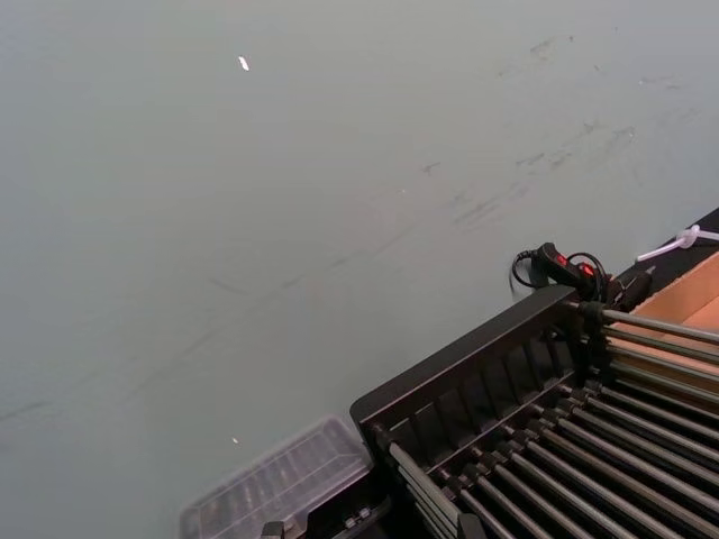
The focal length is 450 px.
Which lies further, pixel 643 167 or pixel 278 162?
pixel 643 167

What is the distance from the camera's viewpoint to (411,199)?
1.435 feet

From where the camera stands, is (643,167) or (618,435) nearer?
(618,435)

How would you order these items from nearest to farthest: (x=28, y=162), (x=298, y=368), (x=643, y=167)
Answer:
1. (x=28, y=162)
2. (x=298, y=368)
3. (x=643, y=167)

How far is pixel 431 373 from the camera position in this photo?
37.6cm

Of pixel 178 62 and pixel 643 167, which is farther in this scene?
pixel 643 167

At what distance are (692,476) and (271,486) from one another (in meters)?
0.317

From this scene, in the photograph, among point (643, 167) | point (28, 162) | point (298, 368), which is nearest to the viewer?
point (28, 162)

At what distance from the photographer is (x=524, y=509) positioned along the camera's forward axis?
0.318 meters

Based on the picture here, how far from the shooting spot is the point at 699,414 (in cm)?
31.5

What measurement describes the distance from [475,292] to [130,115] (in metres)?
0.366

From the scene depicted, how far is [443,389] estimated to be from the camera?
0.372 metres

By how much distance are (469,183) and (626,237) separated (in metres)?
0.249

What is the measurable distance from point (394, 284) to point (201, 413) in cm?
22.0

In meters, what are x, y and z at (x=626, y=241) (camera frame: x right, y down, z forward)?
(0.332, -0.035, 0.559)

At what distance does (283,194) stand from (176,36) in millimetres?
145

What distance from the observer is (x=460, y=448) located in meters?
0.376

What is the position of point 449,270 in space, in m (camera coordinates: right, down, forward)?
(0.091, 0.000, 0.470)

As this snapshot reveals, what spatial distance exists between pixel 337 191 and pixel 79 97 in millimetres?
212

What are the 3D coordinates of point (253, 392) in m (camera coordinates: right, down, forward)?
(-0.104, 0.116, 0.422)

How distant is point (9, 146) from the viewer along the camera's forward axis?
1.058ft

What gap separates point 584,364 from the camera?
40.3 centimetres

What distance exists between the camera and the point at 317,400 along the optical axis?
446mm
